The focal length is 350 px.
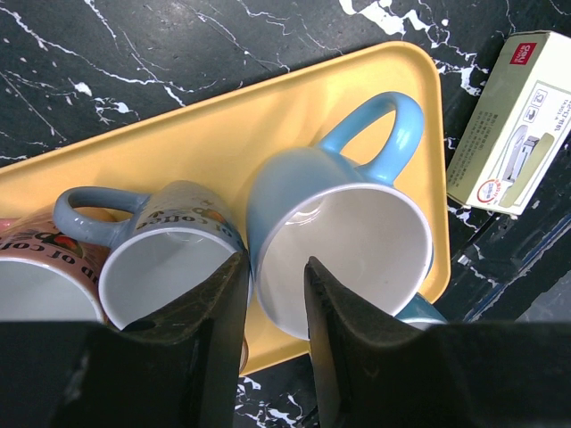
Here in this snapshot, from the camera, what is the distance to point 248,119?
0.22 meters

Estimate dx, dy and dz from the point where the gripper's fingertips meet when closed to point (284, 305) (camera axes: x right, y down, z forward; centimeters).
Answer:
(0.4, 2.6, 2.5)

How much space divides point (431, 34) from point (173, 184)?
0.19m

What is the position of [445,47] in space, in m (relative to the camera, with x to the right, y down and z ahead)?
(0.109, -0.110, 0.226)

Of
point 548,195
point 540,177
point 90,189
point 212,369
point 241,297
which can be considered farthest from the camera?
point 548,195

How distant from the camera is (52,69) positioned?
190mm

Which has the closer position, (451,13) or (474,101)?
(451,13)

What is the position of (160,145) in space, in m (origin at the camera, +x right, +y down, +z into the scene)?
(-0.073, -0.044, 0.216)

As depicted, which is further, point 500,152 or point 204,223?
point 500,152

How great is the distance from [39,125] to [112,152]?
42 mm

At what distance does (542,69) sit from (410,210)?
0.14 metres

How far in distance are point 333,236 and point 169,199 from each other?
104 millimetres

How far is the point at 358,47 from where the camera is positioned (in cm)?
21.6

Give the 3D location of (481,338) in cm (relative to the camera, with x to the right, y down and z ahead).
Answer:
(1.9, 1.2, 3.3)

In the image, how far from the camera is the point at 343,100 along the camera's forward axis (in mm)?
225

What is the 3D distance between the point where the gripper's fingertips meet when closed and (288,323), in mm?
37

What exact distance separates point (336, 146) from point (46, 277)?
0.17 meters

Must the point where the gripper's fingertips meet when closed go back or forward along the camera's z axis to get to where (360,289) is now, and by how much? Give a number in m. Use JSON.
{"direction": "forward", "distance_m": 0.041}

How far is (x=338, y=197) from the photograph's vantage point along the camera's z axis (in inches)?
8.98

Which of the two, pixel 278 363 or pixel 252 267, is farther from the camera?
pixel 278 363

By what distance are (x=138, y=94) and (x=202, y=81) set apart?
0.04m

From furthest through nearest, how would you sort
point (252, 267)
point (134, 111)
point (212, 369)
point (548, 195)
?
1. point (548, 195)
2. point (134, 111)
3. point (252, 267)
4. point (212, 369)

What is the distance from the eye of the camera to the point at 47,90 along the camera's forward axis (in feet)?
0.64

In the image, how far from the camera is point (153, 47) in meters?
0.20

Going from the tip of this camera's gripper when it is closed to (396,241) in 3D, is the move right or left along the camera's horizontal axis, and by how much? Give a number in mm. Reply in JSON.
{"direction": "right", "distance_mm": 59}

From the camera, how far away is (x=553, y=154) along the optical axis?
235 mm

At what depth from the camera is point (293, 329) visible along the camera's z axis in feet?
0.55
